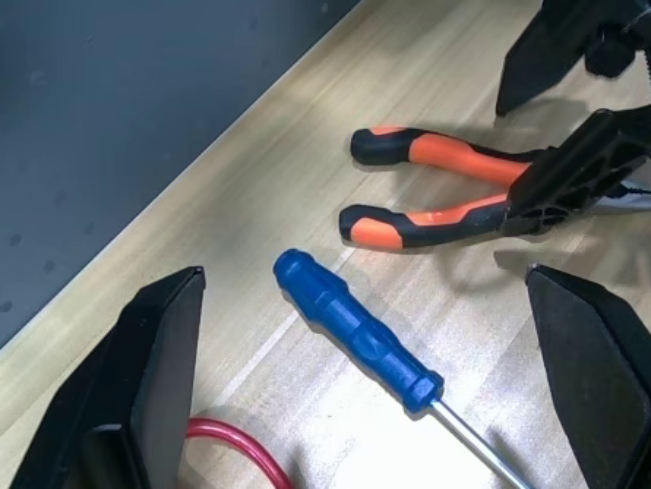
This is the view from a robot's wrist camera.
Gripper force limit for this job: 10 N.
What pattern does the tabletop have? It has a pale, streaky wood grain.
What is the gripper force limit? 10 N
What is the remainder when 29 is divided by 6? The remainder is 5.
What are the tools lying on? A light wood-grain surface
Tell me how far into the scene the spot at pixel (484, 207) sits, measured from the camera. Answer in millimeters. A rough figure will do. 251
Work out which of the screwdriver at (360, 330) and the spot at pixel (281, 56) is closer to the camera. screwdriver at (360, 330)
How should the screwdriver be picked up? Grip it firmly around the handle
